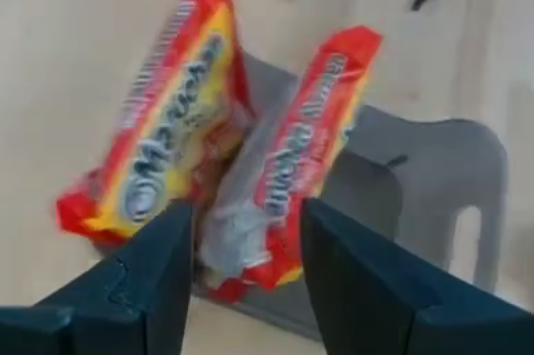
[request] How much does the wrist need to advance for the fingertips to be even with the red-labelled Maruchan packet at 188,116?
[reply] ~3.4 in
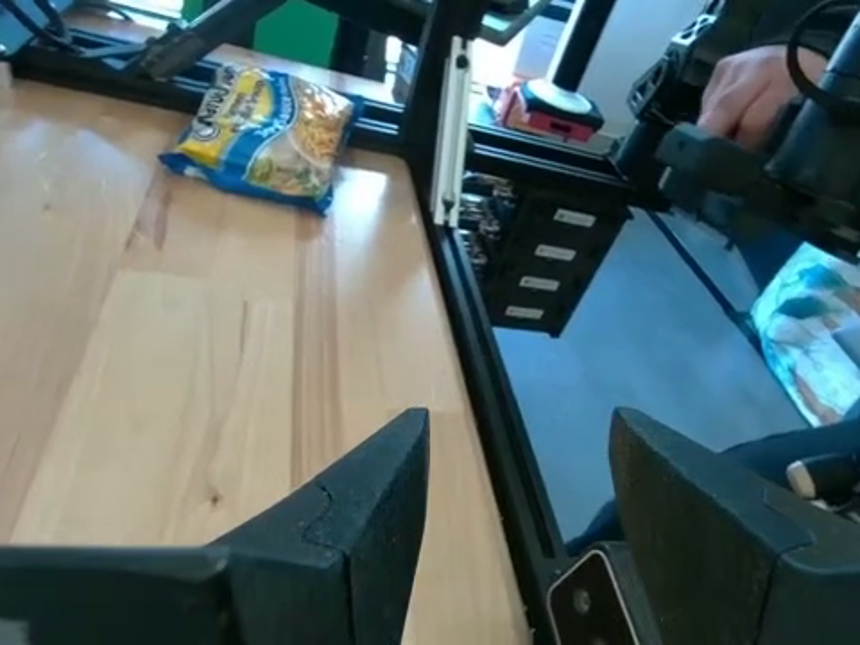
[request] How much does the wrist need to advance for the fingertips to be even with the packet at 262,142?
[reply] ~12.7 in
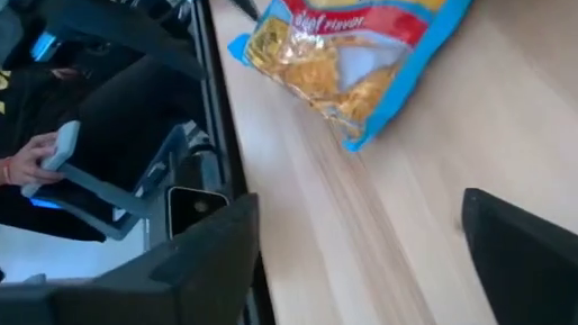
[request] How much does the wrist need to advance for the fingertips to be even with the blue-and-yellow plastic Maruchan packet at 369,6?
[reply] ~4.1 in
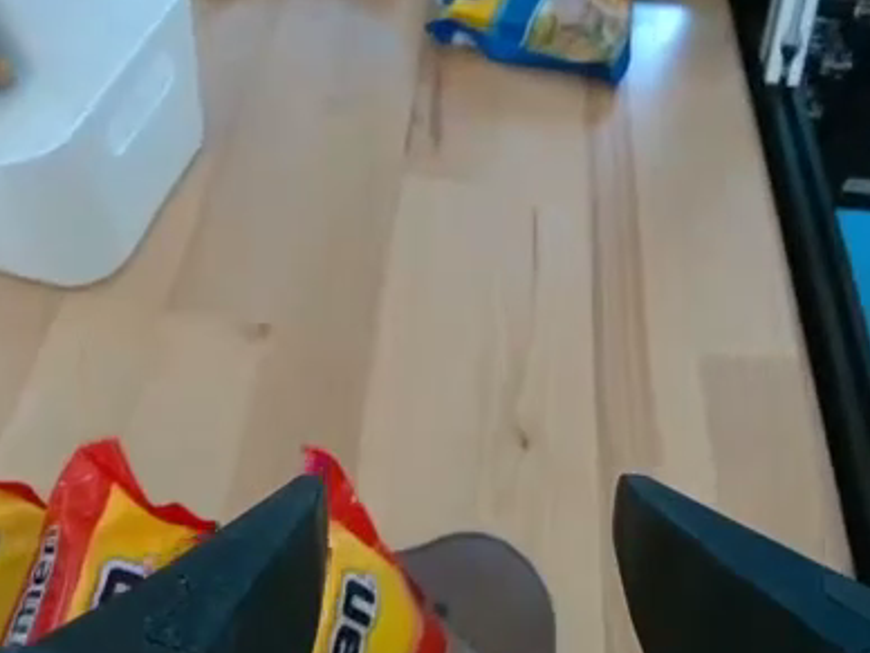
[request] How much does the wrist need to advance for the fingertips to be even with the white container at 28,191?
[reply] ~7.3 in
